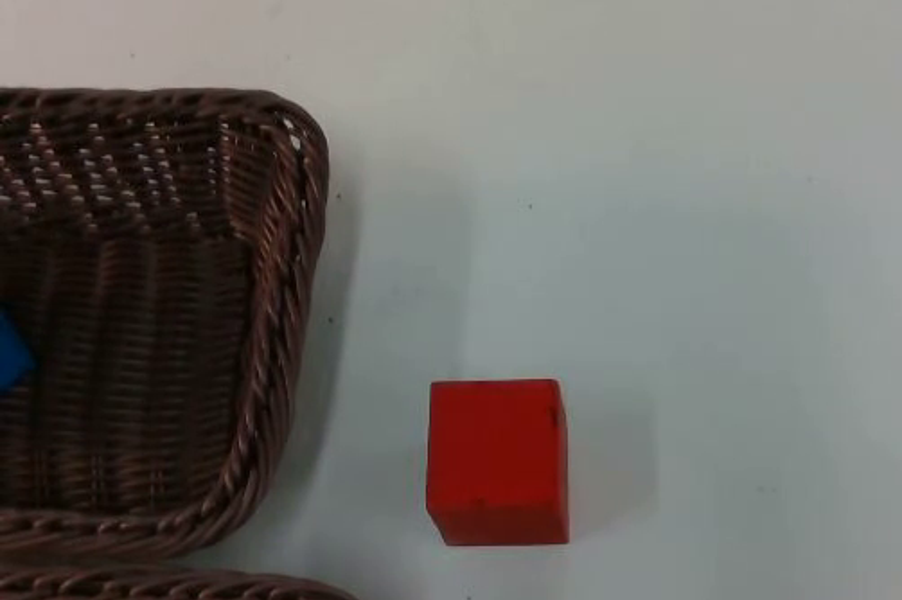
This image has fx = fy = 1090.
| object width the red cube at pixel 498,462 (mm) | 50 |
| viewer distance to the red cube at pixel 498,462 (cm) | 39 |
